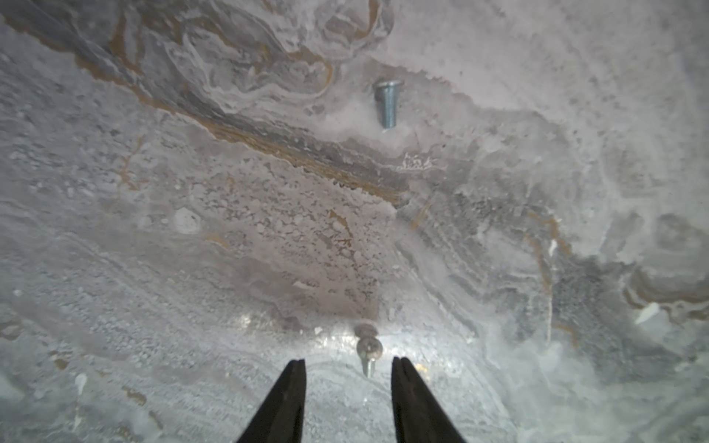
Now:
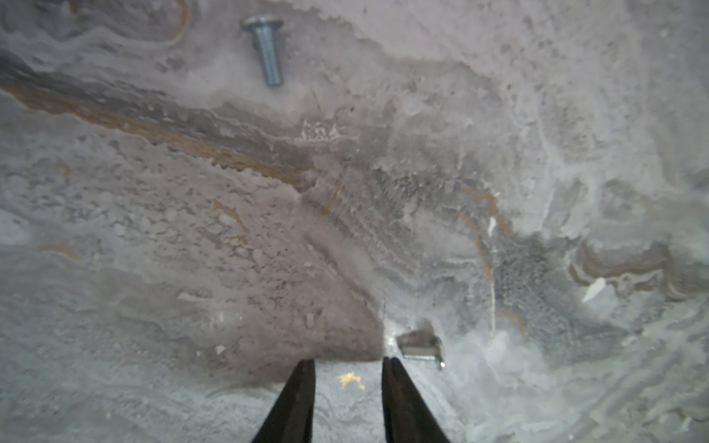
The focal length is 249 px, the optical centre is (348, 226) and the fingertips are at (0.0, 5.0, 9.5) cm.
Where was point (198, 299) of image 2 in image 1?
[307, 287]
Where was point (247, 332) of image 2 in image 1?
[341, 319]
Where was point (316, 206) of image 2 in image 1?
[407, 220]
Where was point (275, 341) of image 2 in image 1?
[362, 329]
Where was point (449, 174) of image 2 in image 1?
[519, 201]
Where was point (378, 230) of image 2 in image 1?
[455, 243]
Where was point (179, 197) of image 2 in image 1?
[306, 207]
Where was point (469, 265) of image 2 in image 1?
[530, 279]
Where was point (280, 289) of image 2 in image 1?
[371, 285]
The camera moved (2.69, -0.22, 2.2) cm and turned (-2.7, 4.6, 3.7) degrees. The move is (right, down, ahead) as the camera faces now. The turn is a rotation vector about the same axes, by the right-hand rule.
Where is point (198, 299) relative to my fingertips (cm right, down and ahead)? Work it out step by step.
In image 1: (307, 287)
Lens distortion: small
Corrected for the turn = (307, 287) rotated by (2.7, -4.6, -3.7) degrees = (290, 279)
Shift in x = 290 - 198 = 92 px
Pixels from centre = 290 - 348 = -58 px
Depth = (focal length × move right - pixels from centre × move ahead) / shift = (249 × 2.69 - (-58) × 2.2) / 92 = (669.81 - (-127.6)) / 92 = 797.41 / 92 = 8.7 cm
Right of the camera = (x - centre x) × depth / focal length = (198 - 348) × 8.7 / 249 = -5.2 cm
Down from the camera = (y - centre y) × depth / focal length = (299 - 226) × 8.7 / 249 = 2.6 cm
Offset = (right, down, depth) - fingertips = (-5.2, 2.6, 8.7) - (0.0, 5.0, 9.5) = (-5.2, -2.4, -0.8) cm
Is that point where the fingertips would close? no
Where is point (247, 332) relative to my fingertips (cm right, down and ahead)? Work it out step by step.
In image 1: (341, 319)
Lens distortion: small
Corrected for the turn = (341, 319) rotated by (2.7, -4.6, -3.7) degrees = (327, 307)
Shift in x = 327 - 247 = 80 px
Pixels from centre = 327 - 348 = -21 px
Depth = (focal length × move right - pixels from centre × move ahead) / shift = (249 × 2.69 - (-21) × 2.2) / 80 = (669.81 - (-46.2)) / 80 = 716.01 / 80 = 9.0 cm
Right of the camera ≈ -3.6 cm
Down from the camera ≈ 3.6 cm
Offset = (right, down, depth) - fingertips = (-3.6, 3.6, 9.0) - (0.0, 5.0, 9.5) = (-3.6, -1.4, -0.5) cm
Is that point where the fingertips would close? maybe
